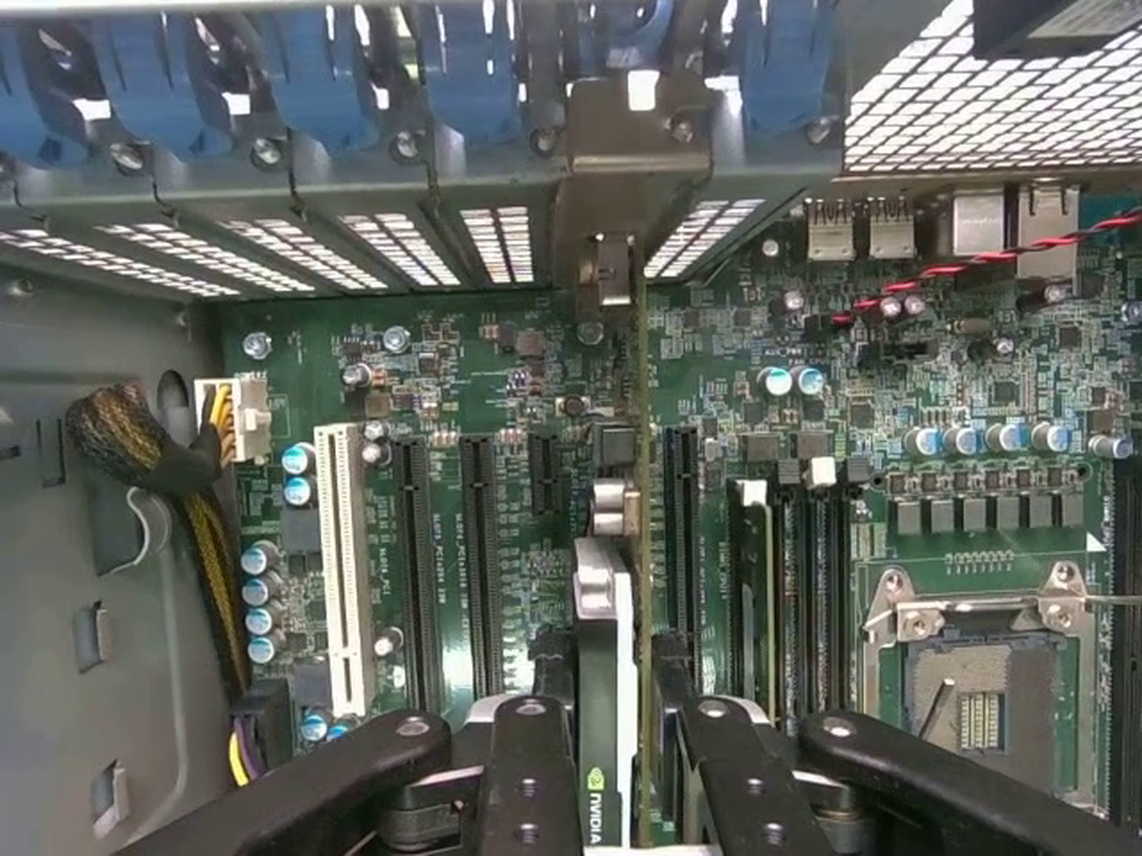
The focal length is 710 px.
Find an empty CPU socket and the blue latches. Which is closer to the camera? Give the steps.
Empty CPU socket: at (973, 687), depth ≈ 22.2 cm
Blue latches: at (357, 72), depth ≈ 9.0 cm
Depths: 9.0 < 22.2
Closer: blue latches
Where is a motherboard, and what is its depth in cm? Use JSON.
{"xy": [446, 357], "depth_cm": 21.2}
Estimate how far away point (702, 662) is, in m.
0.22
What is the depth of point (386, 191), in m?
0.11
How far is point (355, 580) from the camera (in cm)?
20.4
